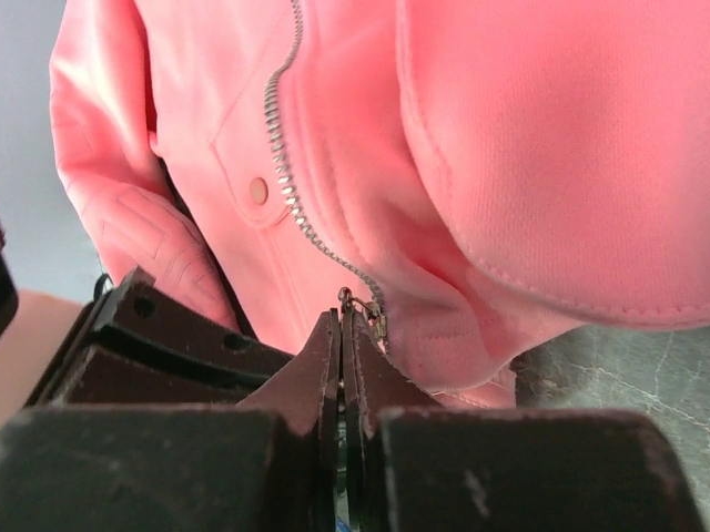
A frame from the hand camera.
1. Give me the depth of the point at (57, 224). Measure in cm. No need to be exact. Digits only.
63
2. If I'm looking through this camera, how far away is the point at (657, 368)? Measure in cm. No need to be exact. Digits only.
15
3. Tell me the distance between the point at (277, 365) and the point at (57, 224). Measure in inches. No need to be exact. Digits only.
24
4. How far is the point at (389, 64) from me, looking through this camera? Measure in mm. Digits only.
123
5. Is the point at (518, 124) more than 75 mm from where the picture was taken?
yep
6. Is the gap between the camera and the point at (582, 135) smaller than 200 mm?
yep
